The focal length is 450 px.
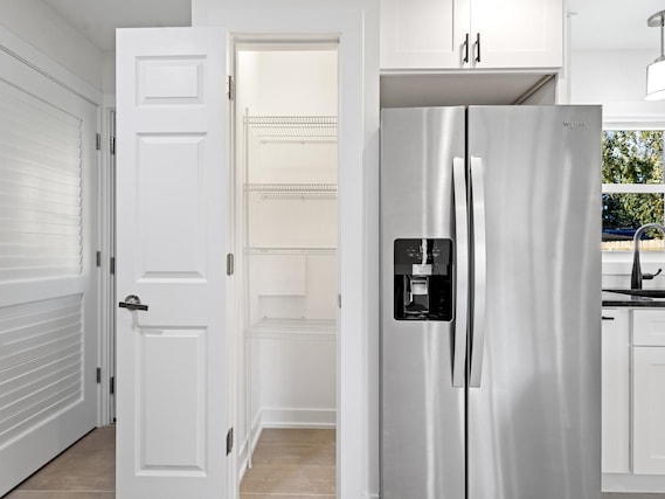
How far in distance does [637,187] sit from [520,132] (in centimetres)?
164

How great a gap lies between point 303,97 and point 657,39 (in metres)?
2.19

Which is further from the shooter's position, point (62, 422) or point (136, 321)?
point (62, 422)

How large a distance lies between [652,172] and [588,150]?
158 centimetres

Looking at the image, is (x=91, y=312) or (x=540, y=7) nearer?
(x=540, y=7)

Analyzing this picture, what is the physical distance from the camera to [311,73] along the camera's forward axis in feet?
9.67

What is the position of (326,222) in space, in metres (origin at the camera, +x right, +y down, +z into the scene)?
(-0.04, -0.18, 2.95)

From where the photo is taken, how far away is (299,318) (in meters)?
2.97

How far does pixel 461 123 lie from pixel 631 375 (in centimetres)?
147

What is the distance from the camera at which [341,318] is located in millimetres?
2002

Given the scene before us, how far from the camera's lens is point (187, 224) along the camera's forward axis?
1871 millimetres

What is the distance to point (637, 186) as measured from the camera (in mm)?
2931

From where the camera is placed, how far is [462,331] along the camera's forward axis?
5.87 ft

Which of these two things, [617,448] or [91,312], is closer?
[617,448]

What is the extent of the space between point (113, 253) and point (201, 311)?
4.94ft

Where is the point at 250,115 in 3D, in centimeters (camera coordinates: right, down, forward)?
(-48, -78, 263)

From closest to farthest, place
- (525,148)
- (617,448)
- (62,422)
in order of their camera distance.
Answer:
(525,148) → (617,448) → (62,422)

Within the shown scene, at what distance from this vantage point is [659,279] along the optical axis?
9.43ft

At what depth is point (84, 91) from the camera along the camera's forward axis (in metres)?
2.81

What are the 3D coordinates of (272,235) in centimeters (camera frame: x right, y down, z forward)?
(-39, -9, 295)

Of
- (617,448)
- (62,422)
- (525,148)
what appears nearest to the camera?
(525,148)

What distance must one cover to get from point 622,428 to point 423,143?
1.66 meters

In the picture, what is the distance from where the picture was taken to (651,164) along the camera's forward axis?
117 inches
